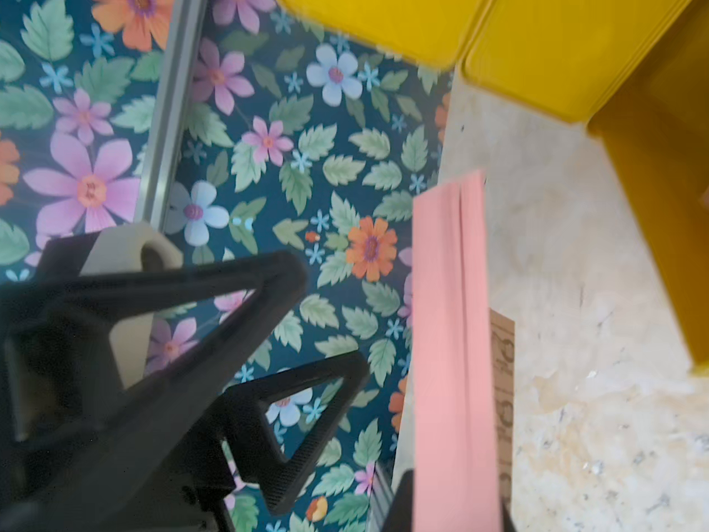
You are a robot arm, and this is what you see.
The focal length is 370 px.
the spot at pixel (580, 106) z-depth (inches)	6.6
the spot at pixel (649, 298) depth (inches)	7.5
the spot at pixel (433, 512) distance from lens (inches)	2.3
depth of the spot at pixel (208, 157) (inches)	24.8
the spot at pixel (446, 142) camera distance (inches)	22.0
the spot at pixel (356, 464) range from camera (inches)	26.9
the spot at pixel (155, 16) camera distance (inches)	23.7
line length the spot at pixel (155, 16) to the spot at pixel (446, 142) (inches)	17.2
